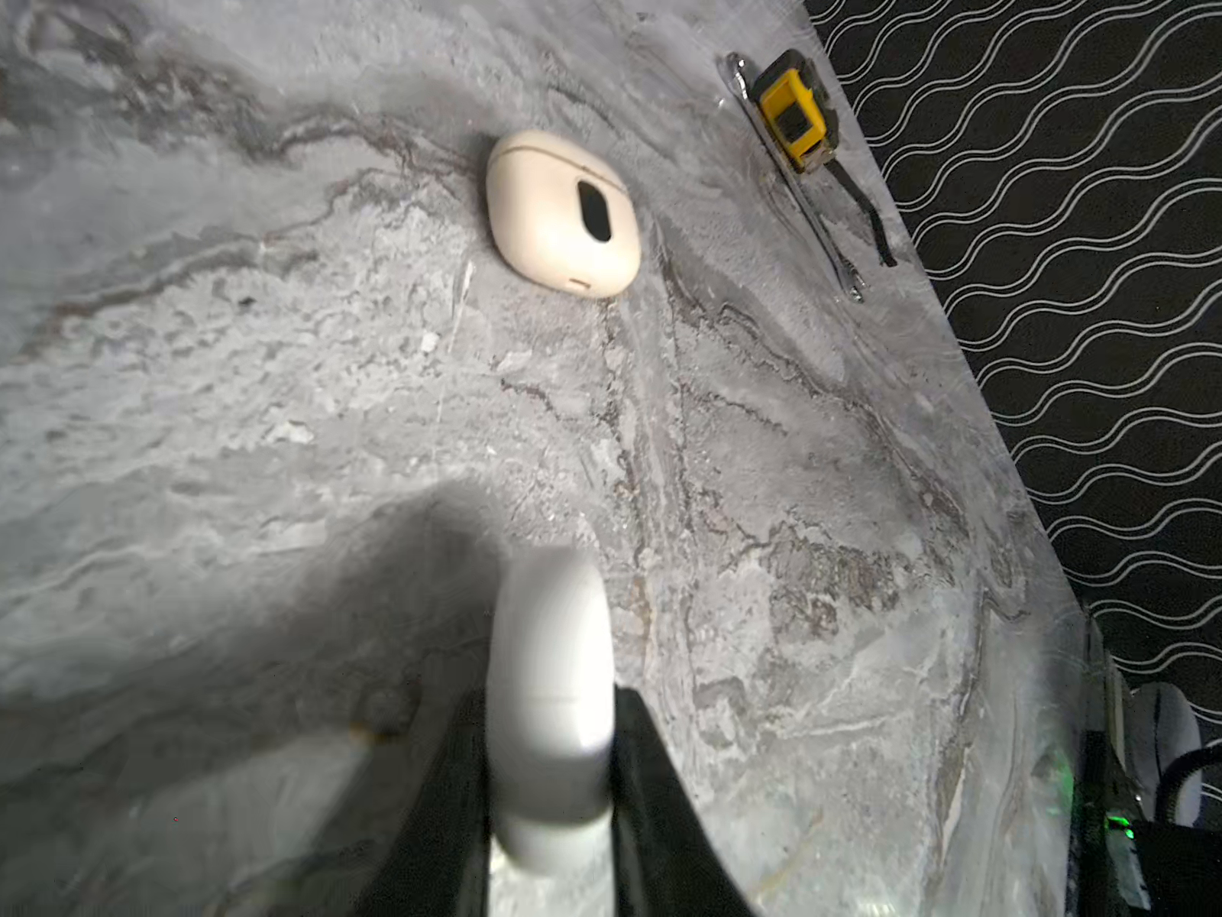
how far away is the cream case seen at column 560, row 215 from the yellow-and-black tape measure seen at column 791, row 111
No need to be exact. 12 inches
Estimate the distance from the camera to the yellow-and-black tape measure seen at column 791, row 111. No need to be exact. 14 inches
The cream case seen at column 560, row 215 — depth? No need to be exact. 6 inches
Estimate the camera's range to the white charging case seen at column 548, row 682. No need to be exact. 3 inches
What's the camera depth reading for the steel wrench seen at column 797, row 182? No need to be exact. 14 inches
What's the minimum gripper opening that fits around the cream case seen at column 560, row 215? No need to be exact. 2 inches
